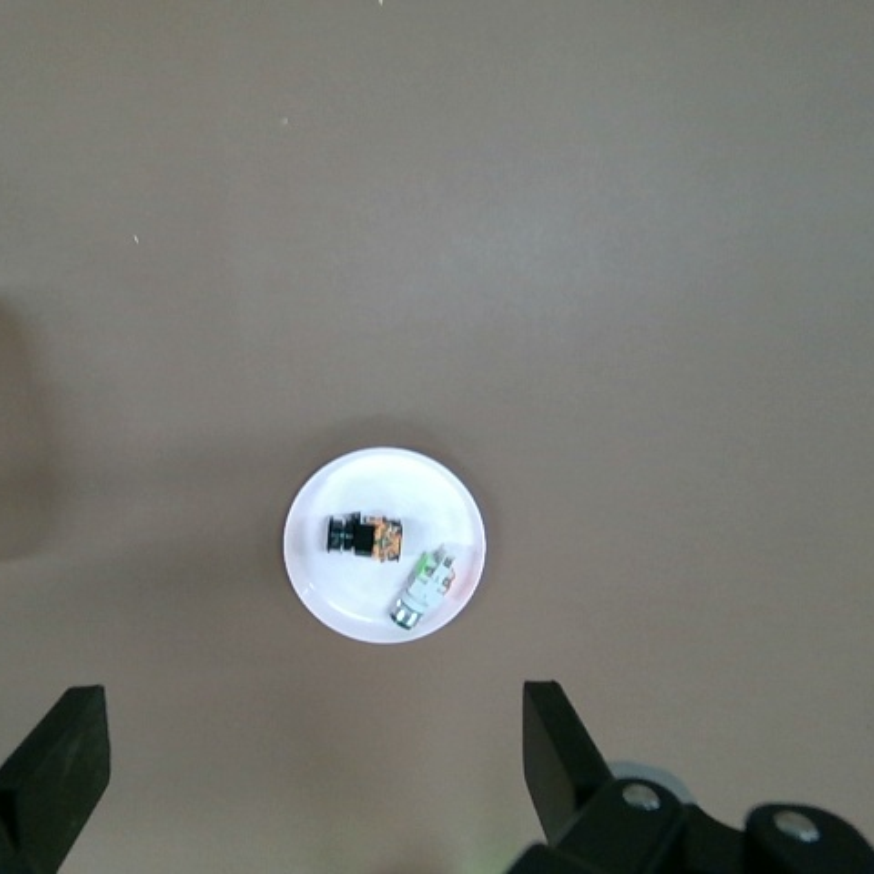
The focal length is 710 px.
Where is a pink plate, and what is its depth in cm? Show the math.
Location: (343, 599)
Opposite edges: (283, 545), (485, 545)
Apparent size = 485 - 283 = 202 px
Actual size ≈ 18.5 cm
Distance = focal length × actual size / apparent size = 710 × 18.5 / 202 = 65.0 cm
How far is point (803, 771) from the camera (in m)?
0.678
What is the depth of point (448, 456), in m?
0.646
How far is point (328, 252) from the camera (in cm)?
62.3
